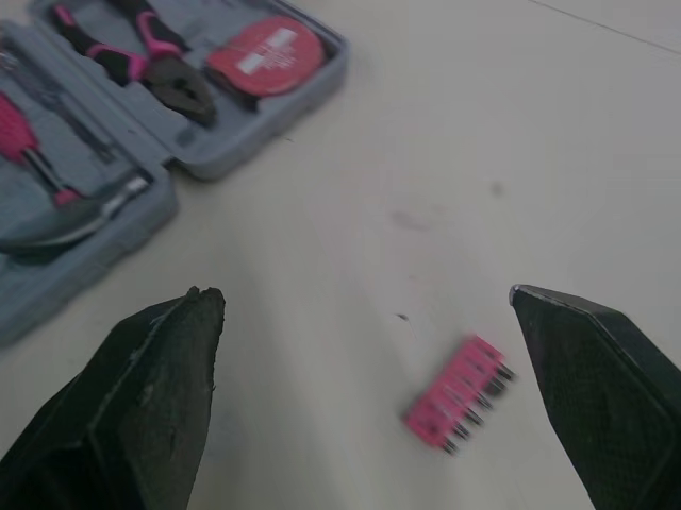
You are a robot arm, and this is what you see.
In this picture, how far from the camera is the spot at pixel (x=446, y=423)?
161 mm
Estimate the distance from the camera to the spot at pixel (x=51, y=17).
272 mm
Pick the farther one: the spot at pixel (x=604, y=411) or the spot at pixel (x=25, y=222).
the spot at pixel (x=25, y=222)
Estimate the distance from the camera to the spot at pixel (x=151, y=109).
232 mm
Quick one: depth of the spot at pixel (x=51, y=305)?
193 mm
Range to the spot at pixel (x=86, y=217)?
204 mm
